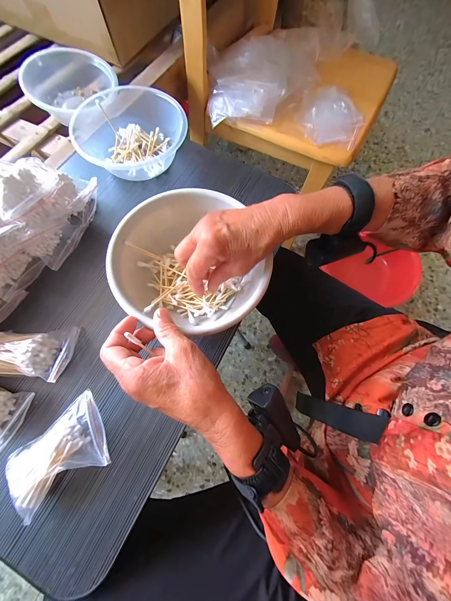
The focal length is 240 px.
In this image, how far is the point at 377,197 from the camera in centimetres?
25.5

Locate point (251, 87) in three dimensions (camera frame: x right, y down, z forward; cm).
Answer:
(5.7, -46.5, 52.3)

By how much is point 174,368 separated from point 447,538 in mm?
222

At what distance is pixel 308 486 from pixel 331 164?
0.600 m

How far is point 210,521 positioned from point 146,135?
23.65 inches

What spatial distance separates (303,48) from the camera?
0.627 metres

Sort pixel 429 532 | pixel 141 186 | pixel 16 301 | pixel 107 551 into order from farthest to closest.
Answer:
pixel 141 186 > pixel 16 301 > pixel 107 551 > pixel 429 532

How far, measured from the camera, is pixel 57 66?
0.465 metres

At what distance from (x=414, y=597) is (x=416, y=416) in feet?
0.376

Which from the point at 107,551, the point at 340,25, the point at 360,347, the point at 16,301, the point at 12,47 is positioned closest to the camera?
the point at 107,551

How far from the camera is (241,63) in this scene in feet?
1.833

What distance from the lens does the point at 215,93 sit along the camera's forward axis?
55.1 centimetres

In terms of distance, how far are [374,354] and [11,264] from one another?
50.9 cm

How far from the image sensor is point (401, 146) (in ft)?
3.673

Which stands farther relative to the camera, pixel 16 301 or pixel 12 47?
pixel 12 47

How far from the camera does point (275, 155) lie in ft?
1.981

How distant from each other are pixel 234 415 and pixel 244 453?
3.0 centimetres

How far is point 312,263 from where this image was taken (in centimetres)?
30.5

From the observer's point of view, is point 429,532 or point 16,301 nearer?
point 429,532

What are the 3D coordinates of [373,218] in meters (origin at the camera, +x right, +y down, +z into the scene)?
(0.162, -0.090, 0.262)

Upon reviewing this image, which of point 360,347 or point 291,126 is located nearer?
point 360,347

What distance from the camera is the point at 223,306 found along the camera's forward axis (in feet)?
1.037

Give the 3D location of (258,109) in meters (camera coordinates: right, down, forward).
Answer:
(0.072, -0.424, 0.531)
